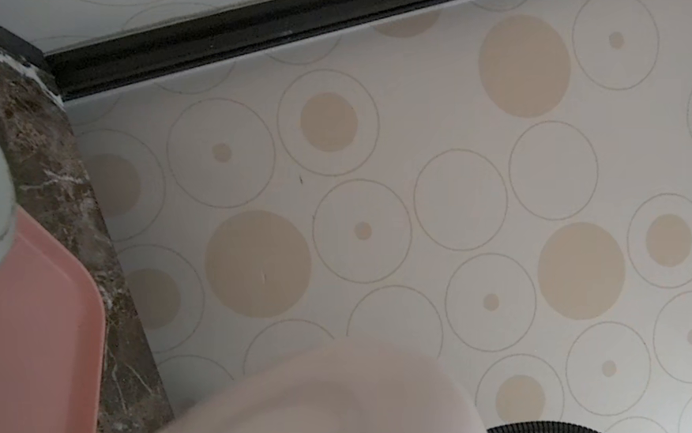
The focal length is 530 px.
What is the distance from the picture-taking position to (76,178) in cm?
52.4

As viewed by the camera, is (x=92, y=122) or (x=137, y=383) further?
(x=92, y=122)

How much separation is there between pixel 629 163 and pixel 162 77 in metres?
0.498

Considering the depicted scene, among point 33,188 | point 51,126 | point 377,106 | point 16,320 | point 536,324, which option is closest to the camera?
point 16,320

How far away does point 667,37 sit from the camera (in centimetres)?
57.1

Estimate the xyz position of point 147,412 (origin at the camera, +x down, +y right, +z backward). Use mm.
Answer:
(153, -156, -483)

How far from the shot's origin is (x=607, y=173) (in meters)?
0.565

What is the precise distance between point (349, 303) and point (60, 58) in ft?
1.087

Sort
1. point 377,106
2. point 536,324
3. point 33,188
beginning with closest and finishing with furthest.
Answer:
point 33,188, point 536,324, point 377,106

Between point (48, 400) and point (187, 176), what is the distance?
27.8 cm

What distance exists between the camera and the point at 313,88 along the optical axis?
2.007ft

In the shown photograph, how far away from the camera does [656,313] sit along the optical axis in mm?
543

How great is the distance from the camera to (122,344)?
49.1 cm

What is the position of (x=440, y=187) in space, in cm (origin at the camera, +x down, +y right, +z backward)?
(-3.0, 10.5, -58.6)

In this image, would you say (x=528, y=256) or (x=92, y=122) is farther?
(x=92, y=122)

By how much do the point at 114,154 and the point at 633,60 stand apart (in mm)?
558

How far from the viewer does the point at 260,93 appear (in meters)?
0.618

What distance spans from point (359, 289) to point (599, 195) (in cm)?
28.8

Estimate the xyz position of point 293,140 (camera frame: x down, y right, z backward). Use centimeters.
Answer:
(-7.1, -4.6, -61.0)

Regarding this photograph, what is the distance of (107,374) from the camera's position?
1.495ft

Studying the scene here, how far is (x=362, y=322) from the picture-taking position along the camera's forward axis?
1.919ft

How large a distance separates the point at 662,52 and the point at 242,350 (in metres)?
0.562

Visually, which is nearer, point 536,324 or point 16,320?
point 16,320
